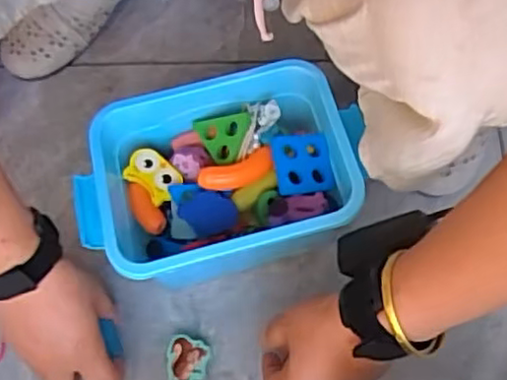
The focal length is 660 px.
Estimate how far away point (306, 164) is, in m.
0.517
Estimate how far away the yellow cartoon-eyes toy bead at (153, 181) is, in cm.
53.9
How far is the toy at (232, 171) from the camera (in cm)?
53.1
